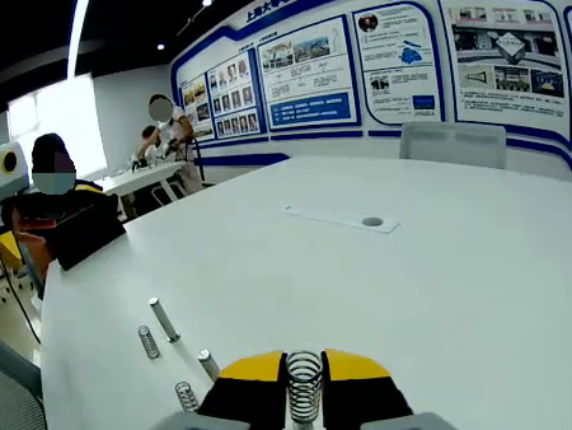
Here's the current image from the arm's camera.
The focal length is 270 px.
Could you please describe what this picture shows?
A gripper with black and yellow fingers holds a metal spring over a white table with more springs and metal pins on it, in a room with people in the background and display boards on the wall.
If I drew a straight line from the coil spring @ (303, 388) to the spot at pixel (439, 42), how long would it be, in feet? Number only.
7.3
Report the depth value at the coil spring @ (303, 388). (Unit: feet) Number only.
0.3
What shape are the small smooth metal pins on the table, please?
They are thin, straight cylinders.
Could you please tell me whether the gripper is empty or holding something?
Holding something
